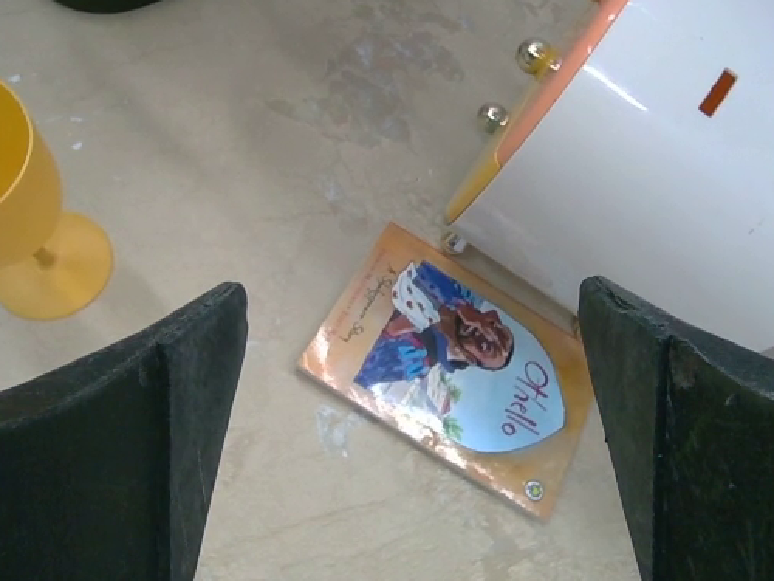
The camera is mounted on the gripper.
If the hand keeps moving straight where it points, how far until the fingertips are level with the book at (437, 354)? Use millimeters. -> Approximately 118mm.
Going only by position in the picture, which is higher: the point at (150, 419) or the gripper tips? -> In the picture, the gripper tips appear higher than the point at (150, 419).
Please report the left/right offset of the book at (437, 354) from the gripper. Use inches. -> It comes to 0.8in right.
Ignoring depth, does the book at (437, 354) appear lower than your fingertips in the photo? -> Yes.
